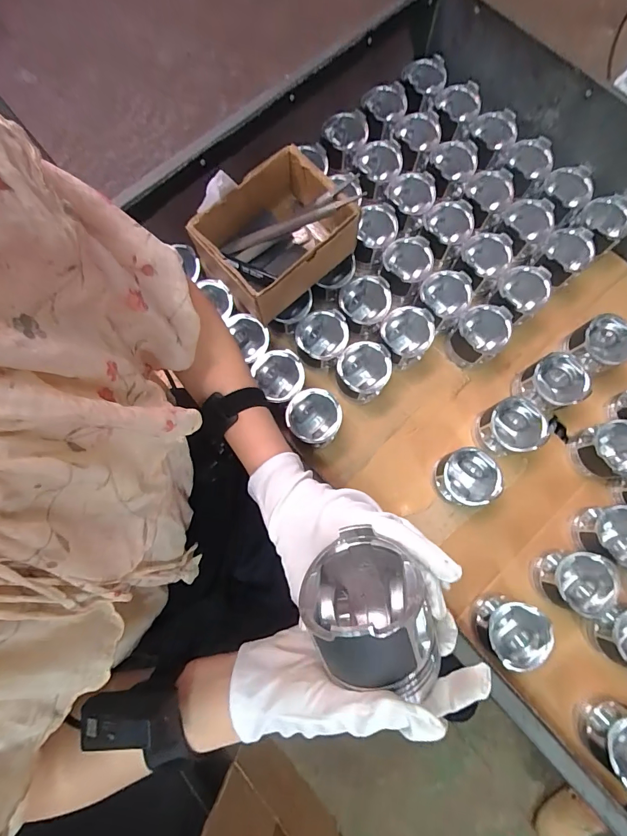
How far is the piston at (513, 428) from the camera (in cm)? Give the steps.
Endpoints: (475, 428), (550, 429)
Real size ≈ 11.8 cm
Size in the image = √((550 − 475)² + (429 − 428)²) = 75 px
Focal length ≈ 400 px
Distance from the camera = focal length × real size / size in the image = 400 × 11.8 / 75 = 62.9 cm
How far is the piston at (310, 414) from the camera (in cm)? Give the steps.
Endpoints: (314, 388), (314, 448)
Real size ≈ 9.7 cm
Size in the image = 448 − 388 = 60 px
Distance from the camera = focal length × real size / size in the image = 400 × 9.7 / 60 = 64.7 cm
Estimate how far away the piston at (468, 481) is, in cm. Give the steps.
Endpoints: (433, 478), (502, 478)
Real size ≈ 10.7 cm
Size in the image = 502 − 433 = 69 px
Distance from the camera = focal length × real size / size in the image = 400 × 10.7 / 69 = 62.0 cm
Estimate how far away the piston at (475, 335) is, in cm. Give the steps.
Endpoints: (449, 335), (511, 335)
Real size ≈ 10.4 cm
Size in the image = 511 − 449 = 62 px
Distance from the camera = focal length × real size / size in the image = 400 × 10.4 / 62 = 67.1 cm
